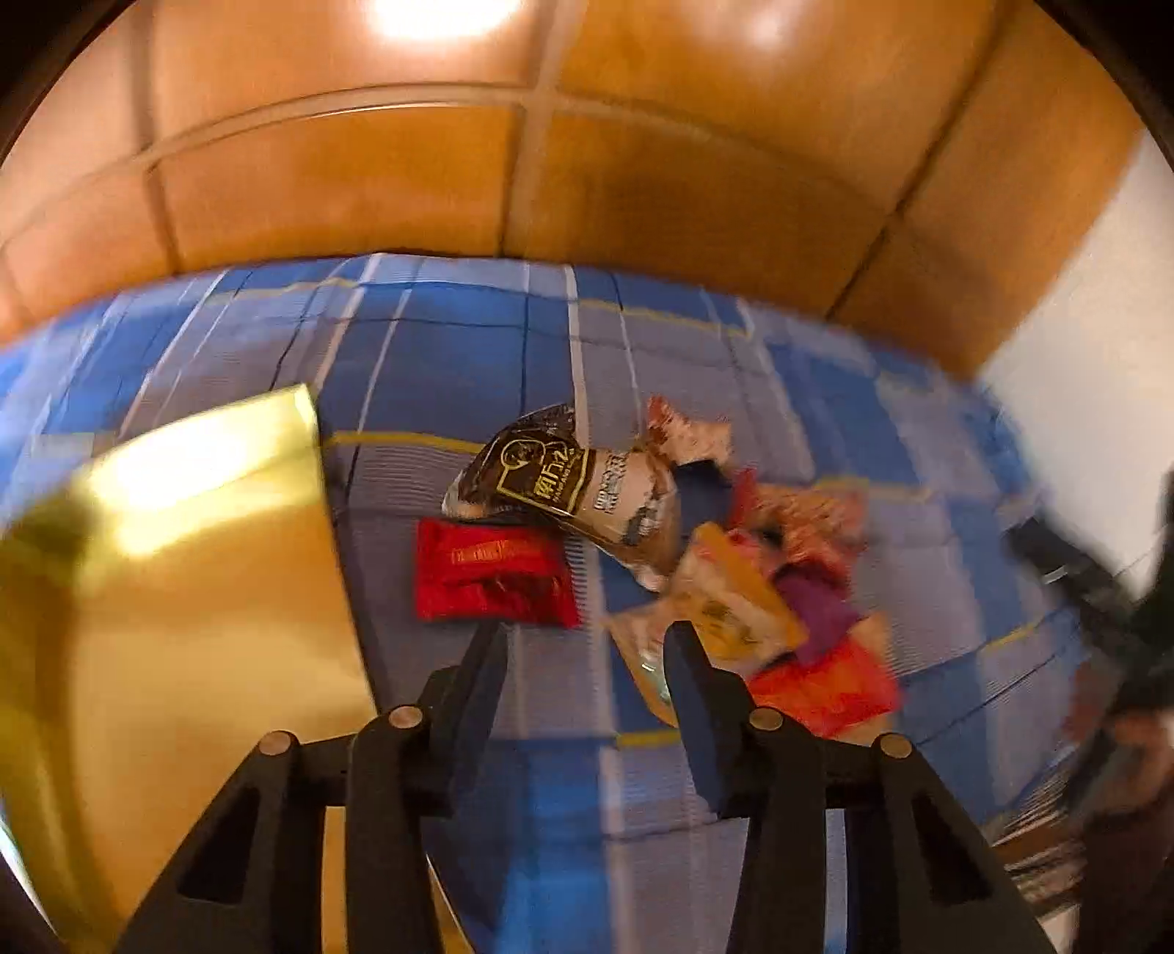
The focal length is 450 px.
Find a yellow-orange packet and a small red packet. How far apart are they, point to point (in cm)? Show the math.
Yellow-orange packet: pixel (742, 610), depth ≈ 20.1 cm
Small red packet: pixel (492, 580), depth ≈ 20.4 cm
Gap across the image ≈ 11.8 cm
Depth gap = 20.4 - 20.1 = 0.3 cm
Total distance = √(gap across the image² + depth gap²) = √(11.8² + 0.3²) = 11.8 cm
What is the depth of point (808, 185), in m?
0.309
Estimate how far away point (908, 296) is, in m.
0.414
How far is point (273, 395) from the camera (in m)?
0.179
